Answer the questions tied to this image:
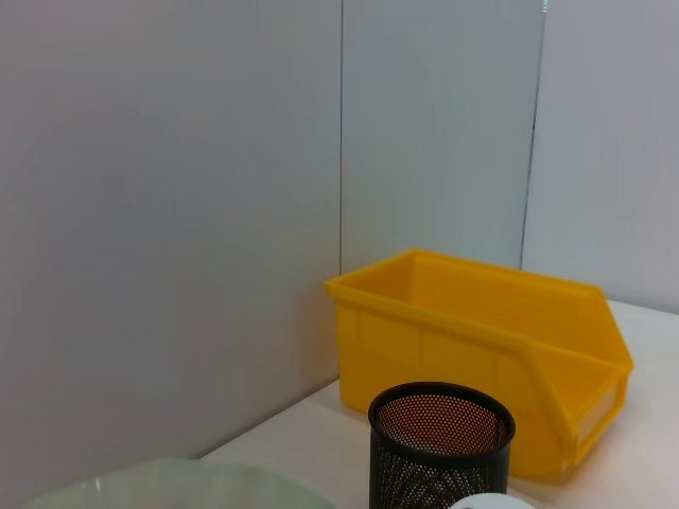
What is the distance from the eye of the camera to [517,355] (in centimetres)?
45.0

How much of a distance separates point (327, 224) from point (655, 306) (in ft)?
1.626

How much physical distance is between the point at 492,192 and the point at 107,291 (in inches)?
21.87

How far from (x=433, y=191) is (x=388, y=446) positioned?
0.419 meters

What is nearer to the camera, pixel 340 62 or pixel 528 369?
pixel 528 369

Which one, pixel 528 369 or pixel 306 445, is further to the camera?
pixel 306 445

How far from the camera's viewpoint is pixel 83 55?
38.8cm

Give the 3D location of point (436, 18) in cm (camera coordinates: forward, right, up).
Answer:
(66.3, 10.6, 24.3)

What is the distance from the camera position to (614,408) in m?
0.525

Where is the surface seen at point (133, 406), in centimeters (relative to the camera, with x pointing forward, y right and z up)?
(46.4, -14.2, -10.7)

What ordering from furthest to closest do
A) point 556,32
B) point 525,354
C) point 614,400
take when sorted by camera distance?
point 556,32 > point 614,400 > point 525,354

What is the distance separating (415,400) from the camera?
1.356ft

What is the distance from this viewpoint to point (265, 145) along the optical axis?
0.515 meters

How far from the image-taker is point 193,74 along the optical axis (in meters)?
0.449

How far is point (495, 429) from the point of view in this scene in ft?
1.260

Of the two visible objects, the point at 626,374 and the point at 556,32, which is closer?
the point at 626,374

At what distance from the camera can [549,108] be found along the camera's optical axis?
2.839ft

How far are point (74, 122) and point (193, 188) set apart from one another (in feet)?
0.323

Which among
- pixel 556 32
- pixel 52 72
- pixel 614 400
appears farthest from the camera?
pixel 556 32

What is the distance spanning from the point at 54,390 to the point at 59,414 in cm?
1.8

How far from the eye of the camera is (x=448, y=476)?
0.341 m

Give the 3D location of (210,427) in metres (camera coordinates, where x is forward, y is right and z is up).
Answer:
(0.528, -0.099, -0.139)

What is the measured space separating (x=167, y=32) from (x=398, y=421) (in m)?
0.294
